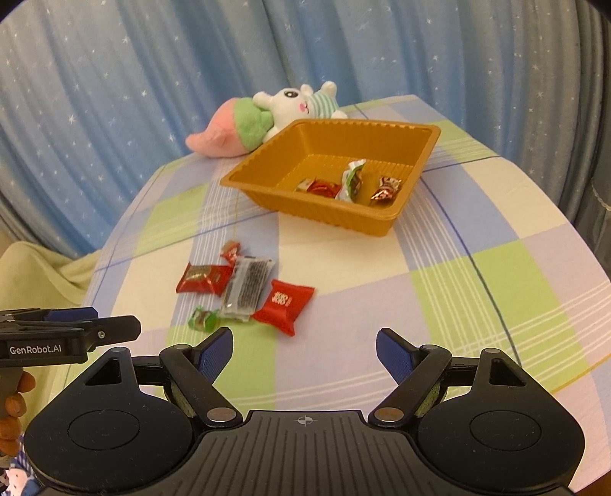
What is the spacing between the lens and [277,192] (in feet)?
1.120

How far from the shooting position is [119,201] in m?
0.918

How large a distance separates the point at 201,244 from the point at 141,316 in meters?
0.147

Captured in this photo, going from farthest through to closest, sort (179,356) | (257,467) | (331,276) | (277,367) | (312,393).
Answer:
(331,276), (277,367), (312,393), (179,356), (257,467)

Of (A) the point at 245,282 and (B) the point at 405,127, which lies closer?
(A) the point at 245,282

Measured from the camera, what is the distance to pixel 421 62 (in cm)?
67.2

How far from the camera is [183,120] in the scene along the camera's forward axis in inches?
29.44

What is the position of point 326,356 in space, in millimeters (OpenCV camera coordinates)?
(20, 86, 256)

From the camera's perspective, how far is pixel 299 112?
21.36 inches

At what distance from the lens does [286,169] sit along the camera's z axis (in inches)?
19.09

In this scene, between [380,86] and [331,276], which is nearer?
[331,276]

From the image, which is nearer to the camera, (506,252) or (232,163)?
(506,252)

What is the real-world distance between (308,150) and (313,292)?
31.5 centimetres

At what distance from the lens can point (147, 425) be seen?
48mm

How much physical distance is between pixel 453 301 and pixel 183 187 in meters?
0.597

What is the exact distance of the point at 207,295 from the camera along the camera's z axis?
1.161 feet

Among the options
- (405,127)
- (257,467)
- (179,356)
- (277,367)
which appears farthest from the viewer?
(405,127)

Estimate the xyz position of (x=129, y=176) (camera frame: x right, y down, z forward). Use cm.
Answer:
(-63.9, -31.8, 86.8)

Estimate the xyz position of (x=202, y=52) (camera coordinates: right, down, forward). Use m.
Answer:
(-0.300, -0.625, 0.636)

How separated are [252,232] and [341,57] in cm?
62.7

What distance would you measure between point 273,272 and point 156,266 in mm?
226

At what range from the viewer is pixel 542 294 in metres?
0.217

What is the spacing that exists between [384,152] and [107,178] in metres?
0.956
